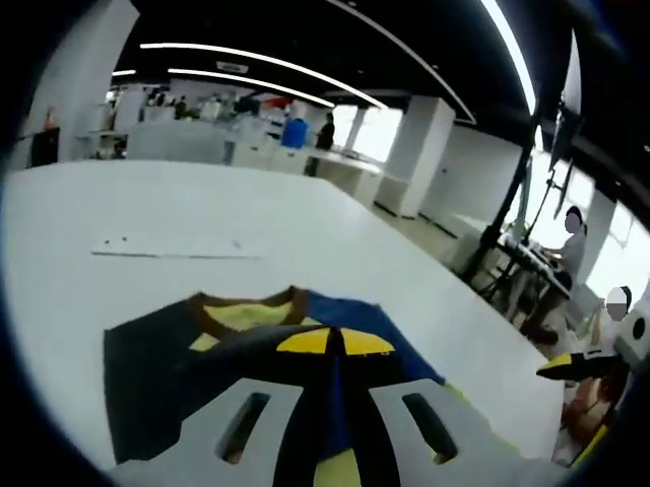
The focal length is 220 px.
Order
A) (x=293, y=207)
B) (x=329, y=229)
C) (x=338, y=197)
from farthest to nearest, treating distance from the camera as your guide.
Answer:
(x=338, y=197)
(x=293, y=207)
(x=329, y=229)

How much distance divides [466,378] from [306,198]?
0.612 m

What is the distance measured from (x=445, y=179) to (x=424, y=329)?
191.22 inches

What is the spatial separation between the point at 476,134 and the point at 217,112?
20.154ft

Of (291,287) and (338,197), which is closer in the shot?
(291,287)

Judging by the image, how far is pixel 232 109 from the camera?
4.649 m

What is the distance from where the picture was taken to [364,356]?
8.0 centimetres

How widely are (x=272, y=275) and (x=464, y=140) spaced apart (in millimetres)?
5157

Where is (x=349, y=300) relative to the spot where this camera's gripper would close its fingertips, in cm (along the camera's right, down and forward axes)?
(2.4, 3.4, 15.9)

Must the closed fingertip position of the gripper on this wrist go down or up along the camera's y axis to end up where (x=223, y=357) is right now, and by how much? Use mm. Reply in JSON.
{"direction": "down", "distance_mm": 55}

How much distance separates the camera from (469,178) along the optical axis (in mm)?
3811

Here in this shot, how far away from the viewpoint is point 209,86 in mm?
4157

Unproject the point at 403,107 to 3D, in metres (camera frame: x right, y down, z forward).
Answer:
(1.728, -3.269, 4.455)

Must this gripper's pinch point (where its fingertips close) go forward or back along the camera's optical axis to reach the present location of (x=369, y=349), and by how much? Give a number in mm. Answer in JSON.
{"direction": "back", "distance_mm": 37}

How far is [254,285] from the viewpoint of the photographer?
25.7 centimetres

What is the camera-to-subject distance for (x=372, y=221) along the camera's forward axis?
2.147 feet

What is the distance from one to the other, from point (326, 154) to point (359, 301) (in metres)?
2.916

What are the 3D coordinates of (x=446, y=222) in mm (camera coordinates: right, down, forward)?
(2448, -342, 4263)

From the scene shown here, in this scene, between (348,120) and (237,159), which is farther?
(348,120)

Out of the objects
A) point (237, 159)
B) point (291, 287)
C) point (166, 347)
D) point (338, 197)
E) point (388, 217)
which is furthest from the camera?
point (388, 217)

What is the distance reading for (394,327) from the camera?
26.0cm

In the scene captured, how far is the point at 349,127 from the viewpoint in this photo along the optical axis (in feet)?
18.262

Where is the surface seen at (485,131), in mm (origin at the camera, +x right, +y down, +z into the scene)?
(3306, -2332, 3404)

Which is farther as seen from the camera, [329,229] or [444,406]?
[329,229]

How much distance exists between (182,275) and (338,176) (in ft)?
9.890

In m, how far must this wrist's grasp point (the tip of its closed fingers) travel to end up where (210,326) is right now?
0.133

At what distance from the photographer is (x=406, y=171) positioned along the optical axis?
3.846 m
